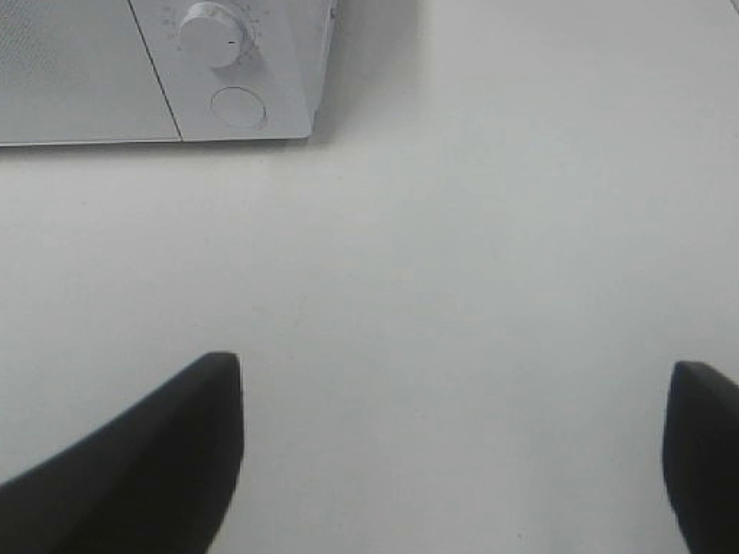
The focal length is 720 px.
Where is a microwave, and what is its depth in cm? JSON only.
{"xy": [162, 20], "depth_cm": 44.8}
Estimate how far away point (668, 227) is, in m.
0.48
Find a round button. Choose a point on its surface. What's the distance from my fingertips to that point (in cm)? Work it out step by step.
Where the fingertips would meet: pixel (461, 407), depth ≈ 12.0 cm
Round button: pixel (236, 107), depth ≈ 49.8 cm
Forward = object depth − fingertip depth = 49.8 − 12.0 = 37.8 cm
Right of the fingertips ≈ -15.4 cm
Down from the fingertips ≈ -10.8 cm
Total distance = √(forward² + right² + down²) = √(37.8² + (-15.4)² + (-10.8)²) = 42.2 cm
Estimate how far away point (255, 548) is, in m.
0.34
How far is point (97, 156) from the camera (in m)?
0.53
